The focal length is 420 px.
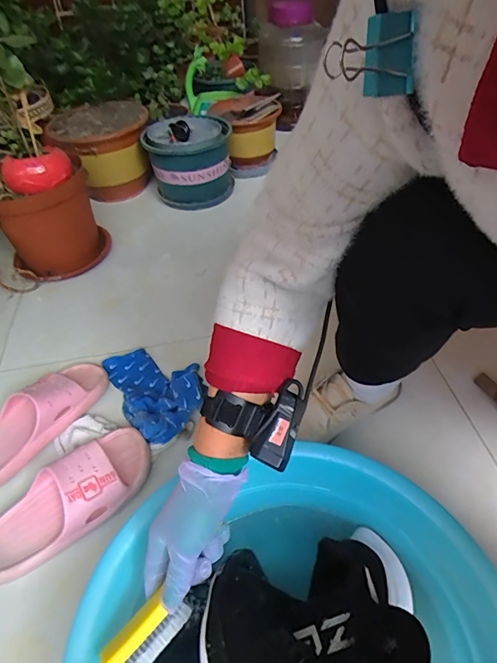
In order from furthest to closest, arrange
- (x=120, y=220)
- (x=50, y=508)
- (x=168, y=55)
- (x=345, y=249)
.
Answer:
(x=168, y=55)
(x=120, y=220)
(x=50, y=508)
(x=345, y=249)

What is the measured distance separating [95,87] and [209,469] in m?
1.23

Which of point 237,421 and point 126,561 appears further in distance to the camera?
point 126,561

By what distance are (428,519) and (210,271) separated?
70.9 centimetres

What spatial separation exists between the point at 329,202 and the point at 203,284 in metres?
0.70

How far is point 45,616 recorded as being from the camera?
524 mm

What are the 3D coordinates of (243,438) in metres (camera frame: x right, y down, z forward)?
(-0.005, 0.104, 0.412)

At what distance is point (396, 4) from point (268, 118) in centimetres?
110.2

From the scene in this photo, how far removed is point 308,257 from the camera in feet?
1.12

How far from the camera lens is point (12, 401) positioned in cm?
69.3

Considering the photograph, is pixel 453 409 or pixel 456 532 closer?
pixel 456 532

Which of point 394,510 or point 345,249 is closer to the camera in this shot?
point 345,249

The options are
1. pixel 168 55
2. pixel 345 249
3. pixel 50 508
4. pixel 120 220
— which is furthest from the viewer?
pixel 168 55

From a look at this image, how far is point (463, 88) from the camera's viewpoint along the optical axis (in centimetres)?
18.3

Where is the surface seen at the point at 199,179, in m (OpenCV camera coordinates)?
(-0.127, -0.397, 1.106)

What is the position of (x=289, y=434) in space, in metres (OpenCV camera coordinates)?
(0.039, 0.098, 0.401)

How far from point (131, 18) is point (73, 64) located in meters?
0.29

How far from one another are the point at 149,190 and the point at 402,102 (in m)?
1.13

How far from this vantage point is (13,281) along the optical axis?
0.94m

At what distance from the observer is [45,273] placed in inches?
38.79

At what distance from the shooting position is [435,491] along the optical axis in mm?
606

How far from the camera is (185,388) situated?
27.67 inches

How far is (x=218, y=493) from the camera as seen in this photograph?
1.295ft
